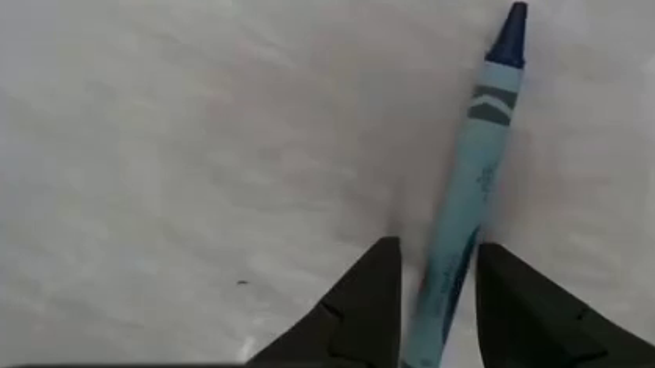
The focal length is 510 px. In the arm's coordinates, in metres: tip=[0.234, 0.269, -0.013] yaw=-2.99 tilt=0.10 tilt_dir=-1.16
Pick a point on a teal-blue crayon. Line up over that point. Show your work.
Teal-blue crayon: pixel (464, 191)
Going straight down, the gripper lands at: (434, 264)
Error right in the image ≈ 0.005 m
Error up in the image ≈ 0.018 m
Image right, in the arm's axes = (cos(yaw), sin(yaw)) = (cos(-2.99), sin(-2.99)) = (-0.989, -0.151)
Image up, in the arm's axes = (-sin(yaw), cos(yaw)) = (0.151, -0.989)
Move = error right × image right + error up × image up = 0.005 × (-0.989, -0.151) + 0.018 × (0.151, -0.989) = (-0.002, -0.019) m
Target = tip + move = (0.234, 0.269) + (-0.002, -0.019) = (0.232, 0.250) m
Distance to move = √((-0.002)² + (-0.019)²) = 0.019 m
Already lined up (within 0.02 m)? 0.019 < 0.02, so yes
